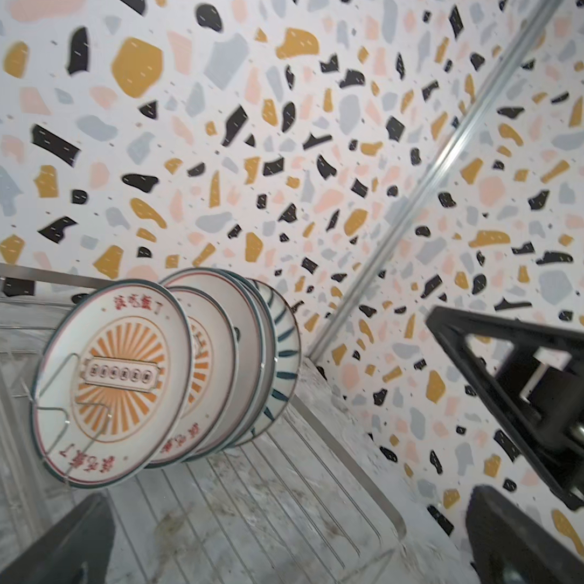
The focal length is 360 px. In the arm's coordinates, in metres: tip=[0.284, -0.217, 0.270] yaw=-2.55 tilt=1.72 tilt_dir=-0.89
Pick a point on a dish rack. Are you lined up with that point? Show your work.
Dish rack: pixel (236, 499)
Going straight down, the gripper lands: below the image
Error right in the image ~ 0.089 m
Error up in the image ~ 0.281 m
Image right, in the arm's axes = (cos(yaw), sin(yaw)) = (cos(-2.55), sin(-2.55)) = (-0.830, -0.558)
Image up, in the arm's axes = (-sin(yaw), cos(yaw)) = (0.558, -0.830)
Move = error right * image right + error up * image up = 0.089 * (-0.830, -0.558) + 0.281 * (0.558, -0.830) = (0.083, -0.283) m
Goal = tip + move = (0.284, -0.217) + (0.083, -0.283) = (0.367, -0.500) m
Distance to move = sqrt(0.083**2 + (-0.283)**2) = 0.295 m
Lined up (within 0.02 m)? 0.295 >= 0.02, so no
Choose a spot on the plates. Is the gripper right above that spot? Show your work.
Plates: pixel (226, 359)
Going straight down, the gripper lands: below the image
Error right in the image ~ -0.008 m
Error up in the image ~ 0.264 m
Image right, in the arm's axes = (cos(yaw), sin(yaw)) = (cos(-2.55), sin(-2.55)) = (-0.830, -0.558)
Image up, in the arm's axes = (-sin(yaw), cos(yaw)) = (0.558, -0.830)
Move = error right * image right + error up * image up = -0.008 * (-0.830, -0.558) + 0.264 * (0.558, -0.830) = (0.154, -0.215) m
Goal = tip + move = (0.284, -0.217) + (0.154, -0.215) = (0.438, -0.432) m
Distance to move = sqrt(0.154**2 + (-0.215)**2) = 0.264 m
Lined up (within 0.02 m)? 0.264 >= 0.02, so no
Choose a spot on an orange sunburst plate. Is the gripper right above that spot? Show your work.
Orange sunburst plate: pixel (113, 380)
Going straight down, the gripper lands: below the image
Error right in the image ~ -0.091 m
Error up in the image ~ 0.238 m
Image right, in the arm's axes = (cos(yaw), sin(yaw)) = (cos(-2.55), sin(-2.55)) = (-0.830, -0.558)
Image up, in the arm's axes = (-sin(yaw), cos(yaw)) = (0.558, -0.830)
Move = error right * image right + error up * image up = -0.091 * (-0.830, -0.558) + 0.238 * (0.558, -0.830) = (0.208, -0.147) m
Goal = tip + move = (0.284, -0.217) + (0.208, -0.147) = (0.492, -0.364) m
Distance to move = sqrt(0.208**2 + (-0.147)**2) = 0.255 m
Lined up (within 0.02 m)? 0.255 >= 0.02, so no
